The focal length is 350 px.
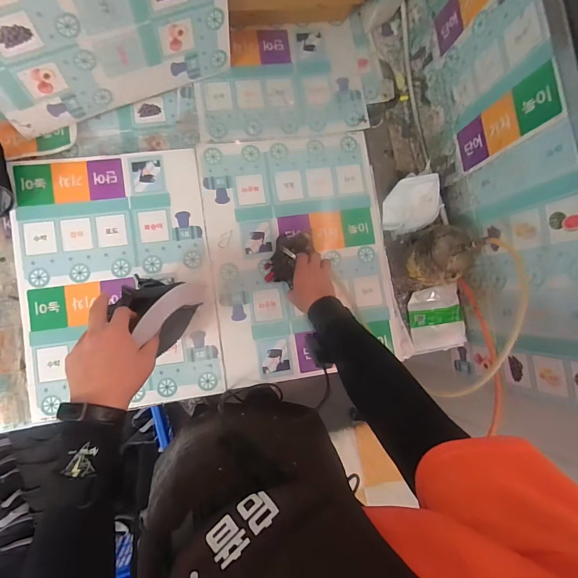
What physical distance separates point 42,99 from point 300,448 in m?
0.789

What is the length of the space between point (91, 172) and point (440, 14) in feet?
2.682

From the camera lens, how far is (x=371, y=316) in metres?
0.800

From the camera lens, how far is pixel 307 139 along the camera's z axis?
31.87 inches

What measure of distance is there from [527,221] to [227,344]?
23.84 inches

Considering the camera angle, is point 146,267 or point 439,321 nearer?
point 146,267

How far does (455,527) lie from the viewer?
10.66 inches

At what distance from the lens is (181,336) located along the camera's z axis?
723 mm

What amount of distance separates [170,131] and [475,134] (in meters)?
0.640

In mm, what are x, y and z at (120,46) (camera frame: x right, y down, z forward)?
(-321, -459, 646)

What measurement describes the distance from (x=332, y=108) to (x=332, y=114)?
14 millimetres

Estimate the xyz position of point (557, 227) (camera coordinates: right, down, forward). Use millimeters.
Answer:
(432, -100, 610)

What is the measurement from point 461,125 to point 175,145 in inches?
24.19

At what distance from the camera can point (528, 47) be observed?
613 millimetres

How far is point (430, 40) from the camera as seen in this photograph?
2.696ft

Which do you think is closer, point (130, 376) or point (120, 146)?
point (130, 376)

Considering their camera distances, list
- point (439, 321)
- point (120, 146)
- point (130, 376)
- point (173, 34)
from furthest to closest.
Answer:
point (439, 321), point (120, 146), point (173, 34), point (130, 376)

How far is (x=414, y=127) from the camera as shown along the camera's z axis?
2.861 feet

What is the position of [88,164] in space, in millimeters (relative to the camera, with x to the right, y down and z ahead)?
(-433, -266, 720)

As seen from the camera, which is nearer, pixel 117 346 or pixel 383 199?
pixel 117 346

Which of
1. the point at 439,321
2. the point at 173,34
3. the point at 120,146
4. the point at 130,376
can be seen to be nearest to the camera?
the point at 130,376

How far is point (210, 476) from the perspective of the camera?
0.442 metres

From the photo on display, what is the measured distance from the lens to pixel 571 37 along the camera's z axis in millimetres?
555
